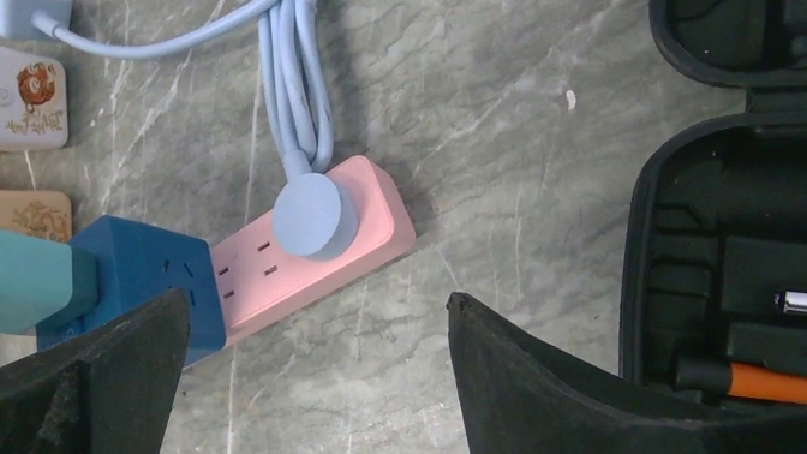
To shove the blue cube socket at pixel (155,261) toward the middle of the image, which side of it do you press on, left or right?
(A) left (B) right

A

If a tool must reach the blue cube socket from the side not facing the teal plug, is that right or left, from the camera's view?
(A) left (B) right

B

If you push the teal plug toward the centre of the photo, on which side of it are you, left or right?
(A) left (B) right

A

